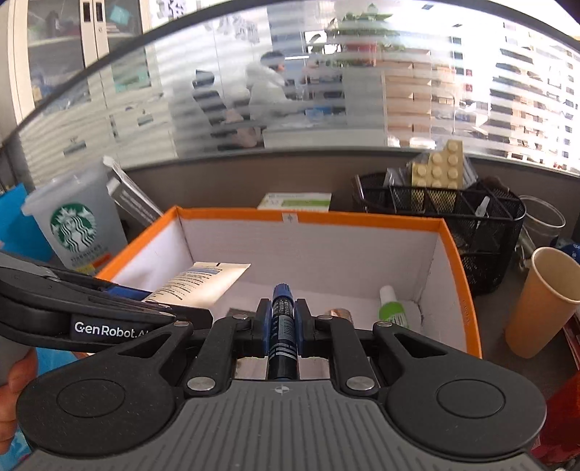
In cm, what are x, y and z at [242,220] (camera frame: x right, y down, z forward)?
(-3.8, -2.1, 27.7)

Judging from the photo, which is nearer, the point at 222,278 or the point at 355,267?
the point at 222,278

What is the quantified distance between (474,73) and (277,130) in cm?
27.7

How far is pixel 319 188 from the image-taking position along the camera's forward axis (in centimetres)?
36.0

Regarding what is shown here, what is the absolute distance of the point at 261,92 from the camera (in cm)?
31.5

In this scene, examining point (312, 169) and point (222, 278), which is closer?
point (222, 278)

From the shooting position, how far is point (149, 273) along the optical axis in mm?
272

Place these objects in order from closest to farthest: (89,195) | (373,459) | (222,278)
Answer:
(373,459) → (222,278) → (89,195)

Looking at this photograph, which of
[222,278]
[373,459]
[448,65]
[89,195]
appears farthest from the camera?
[89,195]

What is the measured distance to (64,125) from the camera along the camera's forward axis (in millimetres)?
417

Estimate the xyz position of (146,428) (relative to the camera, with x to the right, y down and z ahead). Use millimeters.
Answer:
(-26, 36, 38)

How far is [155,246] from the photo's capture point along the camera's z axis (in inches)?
10.91

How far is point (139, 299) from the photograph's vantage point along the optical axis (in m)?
0.181

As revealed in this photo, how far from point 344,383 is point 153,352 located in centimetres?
5.8

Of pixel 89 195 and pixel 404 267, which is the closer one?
pixel 404 267

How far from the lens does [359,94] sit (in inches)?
11.23

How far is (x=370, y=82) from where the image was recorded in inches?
10.73

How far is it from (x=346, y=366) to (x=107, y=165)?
370mm

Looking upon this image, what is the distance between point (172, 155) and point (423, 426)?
1.477 ft

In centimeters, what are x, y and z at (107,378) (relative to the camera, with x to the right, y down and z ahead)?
(-4.2, 3.4, 5.0)

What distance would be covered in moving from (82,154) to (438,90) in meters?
0.649

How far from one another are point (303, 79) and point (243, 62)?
8.3 centimetres

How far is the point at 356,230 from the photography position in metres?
0.241
